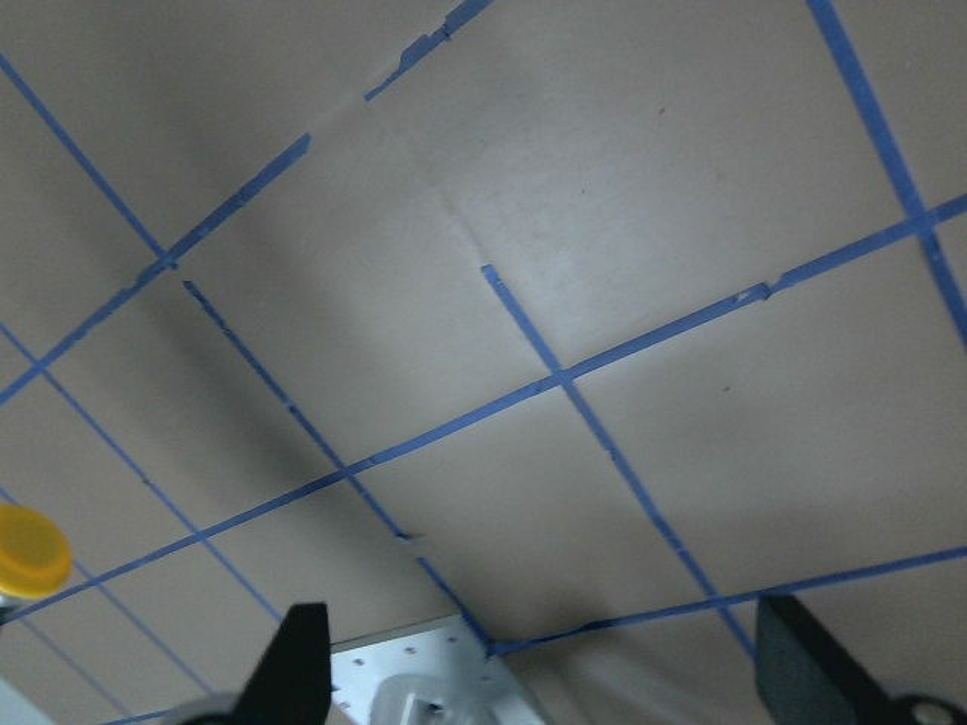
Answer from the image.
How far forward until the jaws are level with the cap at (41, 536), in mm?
177 mm
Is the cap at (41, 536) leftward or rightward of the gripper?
left
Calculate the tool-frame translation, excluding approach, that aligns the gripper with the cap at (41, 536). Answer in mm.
230 mm to the left, 48 mm down
